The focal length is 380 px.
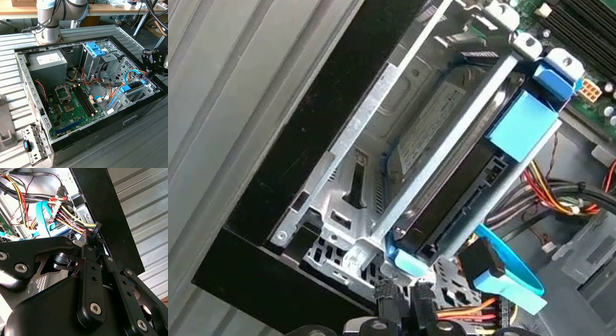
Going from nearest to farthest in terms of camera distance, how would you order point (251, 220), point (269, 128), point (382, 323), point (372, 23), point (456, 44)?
point (382, 323) < point (372, 23) < point (251, 220) < point (456, 44) < point (269, 128)

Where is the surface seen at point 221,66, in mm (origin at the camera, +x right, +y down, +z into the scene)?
(-146, -86, 313)

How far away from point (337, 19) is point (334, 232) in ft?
0.641

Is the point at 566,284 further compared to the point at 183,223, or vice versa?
the point at 183,223

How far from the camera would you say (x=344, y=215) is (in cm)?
20.4

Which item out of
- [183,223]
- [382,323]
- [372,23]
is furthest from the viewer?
[183,223]

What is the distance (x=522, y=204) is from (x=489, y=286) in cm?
15.9

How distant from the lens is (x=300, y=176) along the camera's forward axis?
0.520ft

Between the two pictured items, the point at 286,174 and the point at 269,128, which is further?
the point at 269,128

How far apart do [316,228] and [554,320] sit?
0.246 metres

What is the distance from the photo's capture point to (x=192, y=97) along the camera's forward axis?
0.319 meters

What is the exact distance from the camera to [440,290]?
0.227m

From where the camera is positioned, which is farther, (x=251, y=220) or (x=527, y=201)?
(x=527, y=201)

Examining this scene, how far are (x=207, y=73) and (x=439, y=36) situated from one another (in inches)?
7.82

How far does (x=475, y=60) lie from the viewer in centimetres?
26.4

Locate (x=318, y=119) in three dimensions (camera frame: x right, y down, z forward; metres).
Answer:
(-0.030, -0.020, 0.151)

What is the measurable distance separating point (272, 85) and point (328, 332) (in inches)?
10.08

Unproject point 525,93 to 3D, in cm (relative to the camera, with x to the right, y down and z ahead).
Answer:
(5.8, -3.2, 16.7)

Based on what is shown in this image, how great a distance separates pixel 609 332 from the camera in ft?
0.892

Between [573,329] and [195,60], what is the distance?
0.376 meters

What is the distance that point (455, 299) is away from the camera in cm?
22.3

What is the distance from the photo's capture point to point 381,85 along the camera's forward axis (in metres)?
0.155

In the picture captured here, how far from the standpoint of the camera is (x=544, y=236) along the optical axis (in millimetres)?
365
